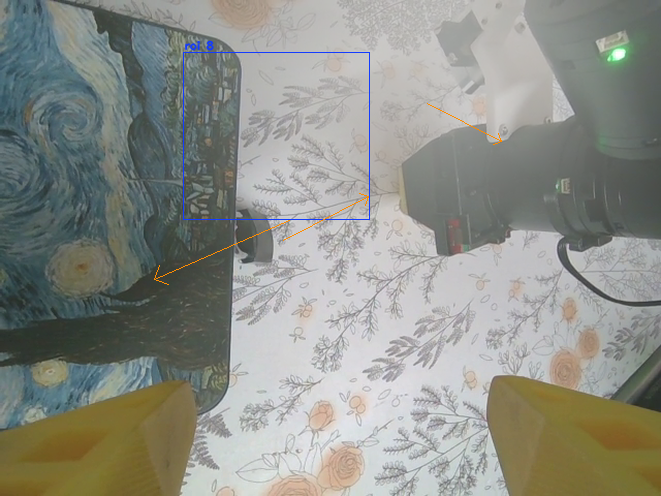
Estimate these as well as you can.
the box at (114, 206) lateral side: left
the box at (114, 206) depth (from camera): 165 mm
